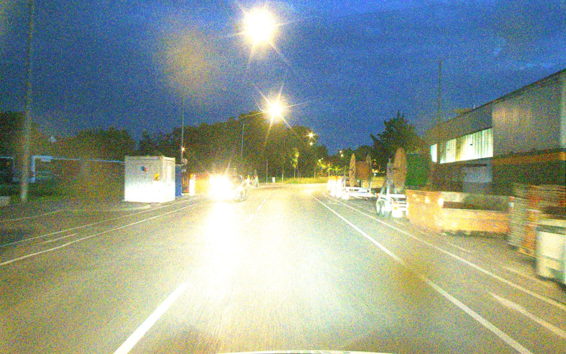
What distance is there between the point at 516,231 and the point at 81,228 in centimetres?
1188

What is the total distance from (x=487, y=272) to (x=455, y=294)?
6.87ft

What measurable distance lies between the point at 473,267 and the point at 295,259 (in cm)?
327

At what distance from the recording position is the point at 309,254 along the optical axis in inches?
374

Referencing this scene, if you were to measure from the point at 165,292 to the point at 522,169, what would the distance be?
20.3 meters

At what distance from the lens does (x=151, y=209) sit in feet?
69.1

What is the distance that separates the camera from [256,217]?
17.2 m

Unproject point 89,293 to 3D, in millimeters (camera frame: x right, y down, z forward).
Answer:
(-2664, 1528, 6384)

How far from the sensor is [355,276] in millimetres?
7483

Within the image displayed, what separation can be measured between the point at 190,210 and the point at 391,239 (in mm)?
10970

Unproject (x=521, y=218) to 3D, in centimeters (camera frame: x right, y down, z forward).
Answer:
(535, 97, 1091)

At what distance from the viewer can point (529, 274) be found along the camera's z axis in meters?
8.38

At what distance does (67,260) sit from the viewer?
901cm

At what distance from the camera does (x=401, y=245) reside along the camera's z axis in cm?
1105

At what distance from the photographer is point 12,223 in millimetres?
15326

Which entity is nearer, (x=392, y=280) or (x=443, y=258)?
(x=392, y=280)

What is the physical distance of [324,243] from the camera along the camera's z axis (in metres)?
11.0

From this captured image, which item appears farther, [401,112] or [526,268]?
[401,112]

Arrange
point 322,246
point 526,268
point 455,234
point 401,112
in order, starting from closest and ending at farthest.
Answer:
1. point 526,268
2. point 322,246
3. point 455,234
4. point 401,112

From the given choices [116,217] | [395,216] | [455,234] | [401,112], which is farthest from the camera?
[401,112]

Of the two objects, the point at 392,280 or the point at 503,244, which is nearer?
the point at 392,280

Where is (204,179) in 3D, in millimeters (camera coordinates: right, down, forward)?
(-7200, 465, 41294)

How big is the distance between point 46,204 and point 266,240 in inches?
533
